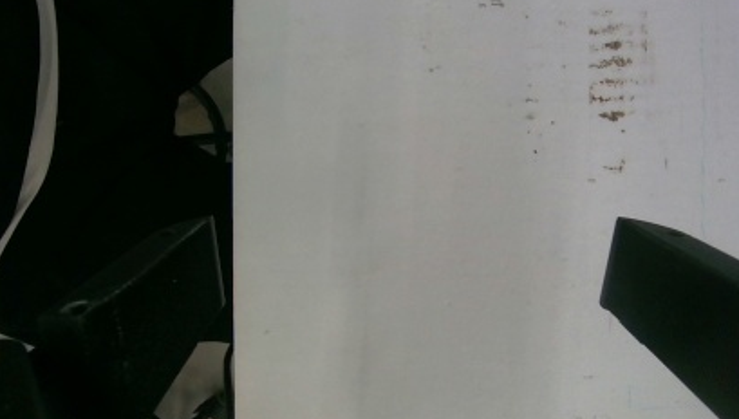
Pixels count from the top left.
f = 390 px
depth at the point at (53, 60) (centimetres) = 29.3
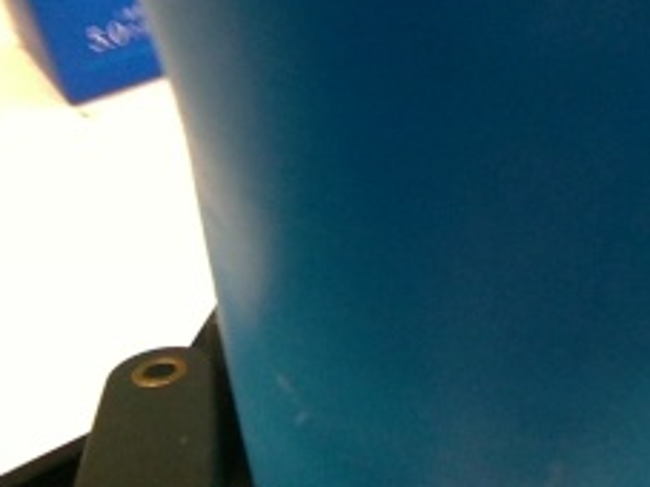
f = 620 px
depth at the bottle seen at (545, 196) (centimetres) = 4.1
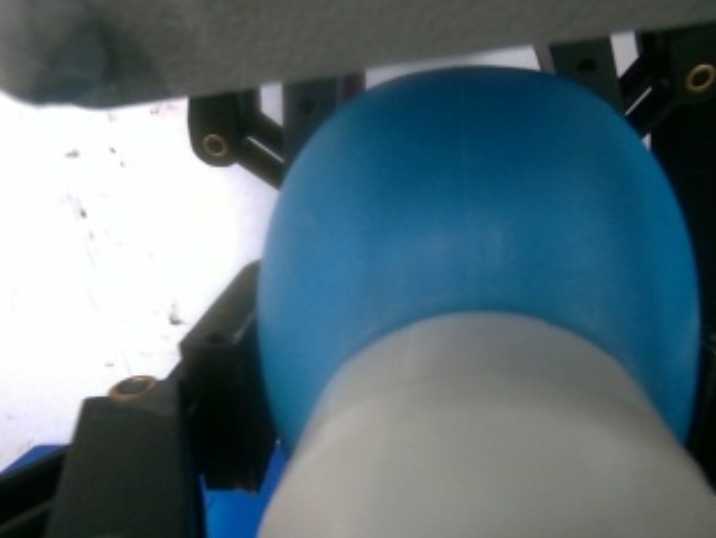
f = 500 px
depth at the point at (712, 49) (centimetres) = 8.6
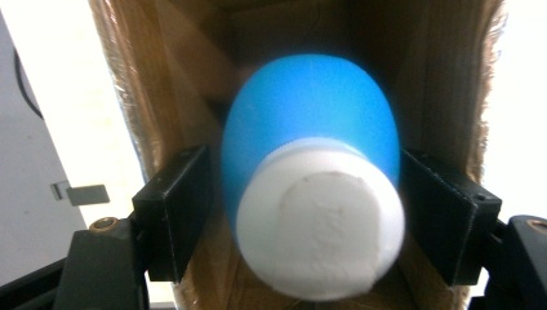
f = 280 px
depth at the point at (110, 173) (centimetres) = 28.8
